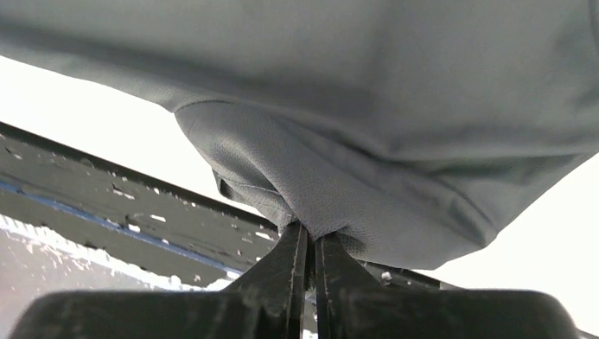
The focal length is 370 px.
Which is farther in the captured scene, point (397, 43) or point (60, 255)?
point (60, 255)

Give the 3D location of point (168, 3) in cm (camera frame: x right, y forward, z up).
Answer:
(-6.8, 20.4, 8.7)

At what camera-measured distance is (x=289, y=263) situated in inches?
3.80

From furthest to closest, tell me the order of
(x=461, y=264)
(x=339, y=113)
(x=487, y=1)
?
(x=461, y=264), (x=339, y=113), (x=487, y=1)

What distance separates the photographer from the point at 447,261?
0.731ft

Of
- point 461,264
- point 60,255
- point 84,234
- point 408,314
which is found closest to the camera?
point 408,314

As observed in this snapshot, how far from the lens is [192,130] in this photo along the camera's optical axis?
0.217 m

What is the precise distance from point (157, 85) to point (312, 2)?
0.106 metres

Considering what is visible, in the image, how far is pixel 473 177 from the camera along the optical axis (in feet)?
0.647

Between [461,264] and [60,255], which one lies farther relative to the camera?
[60,255]

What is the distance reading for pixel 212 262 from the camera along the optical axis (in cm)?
31.9

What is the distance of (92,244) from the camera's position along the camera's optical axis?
356 mm

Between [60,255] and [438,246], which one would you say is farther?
[60,255]

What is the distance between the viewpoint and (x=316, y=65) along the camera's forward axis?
0.642 feet

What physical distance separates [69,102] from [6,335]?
0.506 metres

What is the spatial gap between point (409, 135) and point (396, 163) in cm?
1.8

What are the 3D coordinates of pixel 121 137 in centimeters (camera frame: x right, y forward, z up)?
(-12.5, 27.1, 2.2)

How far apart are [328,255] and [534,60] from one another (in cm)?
13.4

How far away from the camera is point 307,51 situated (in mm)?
193

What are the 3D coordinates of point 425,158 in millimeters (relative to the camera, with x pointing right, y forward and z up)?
(68, 198, 6)

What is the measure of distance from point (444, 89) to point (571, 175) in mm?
84

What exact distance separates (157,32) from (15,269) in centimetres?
37.7

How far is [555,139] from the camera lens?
0.566 feet
